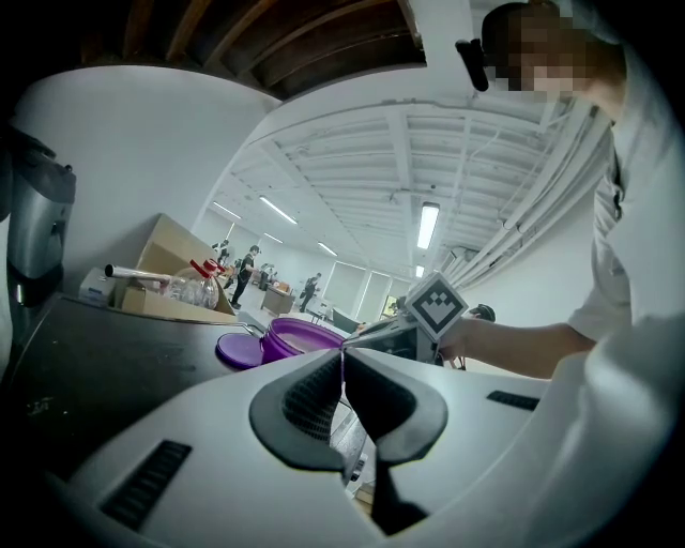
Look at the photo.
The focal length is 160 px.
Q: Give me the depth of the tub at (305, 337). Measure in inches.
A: The tub at (305, 337) sits 13.0 inches from the camera.
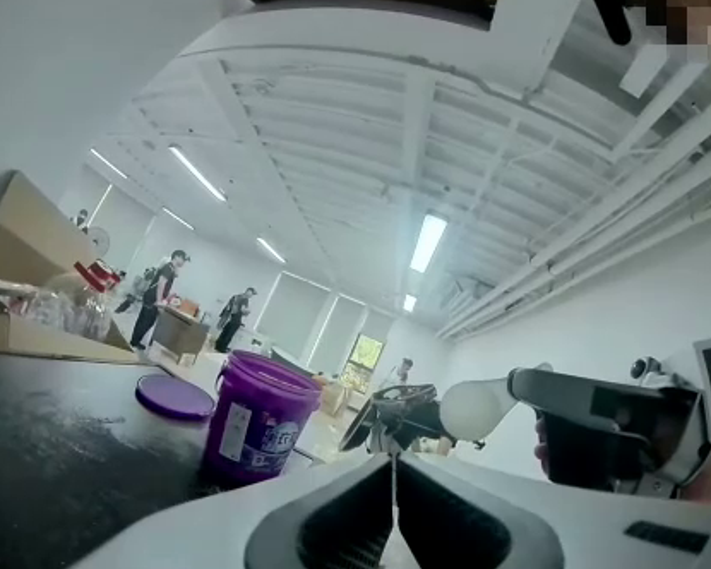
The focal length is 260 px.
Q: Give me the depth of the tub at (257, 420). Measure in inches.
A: The tub at (257, 420) sits 12.5 inches from the camera.
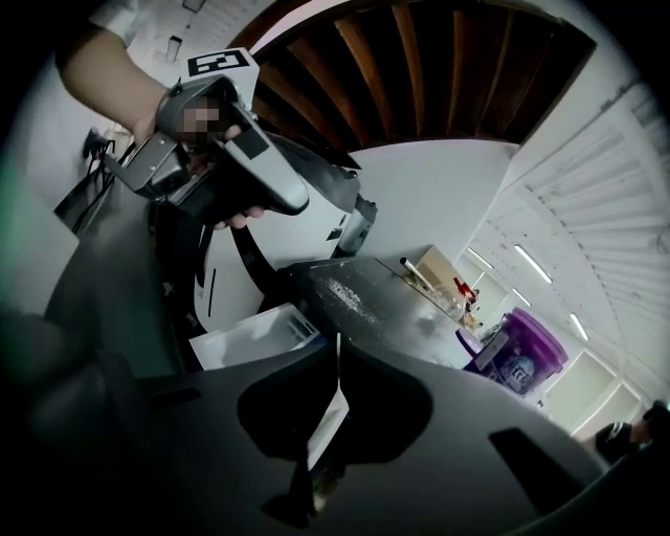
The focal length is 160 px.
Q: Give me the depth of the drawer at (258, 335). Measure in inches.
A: The drawer at (258, 335) sits 7.9 inches from the camera.
